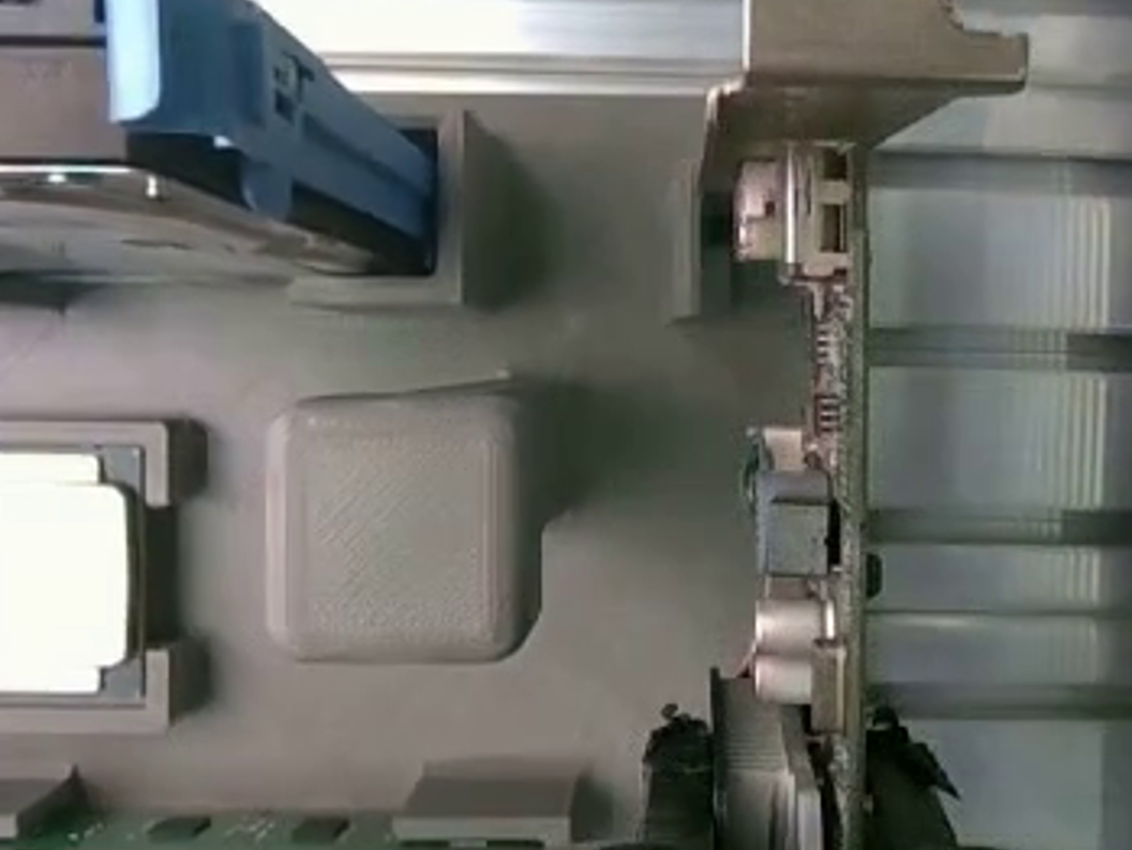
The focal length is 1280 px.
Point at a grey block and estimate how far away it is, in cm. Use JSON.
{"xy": [465, 802], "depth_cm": 26.4}
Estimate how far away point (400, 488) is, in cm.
13.7
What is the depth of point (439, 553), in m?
0.137
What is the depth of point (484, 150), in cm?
25.5
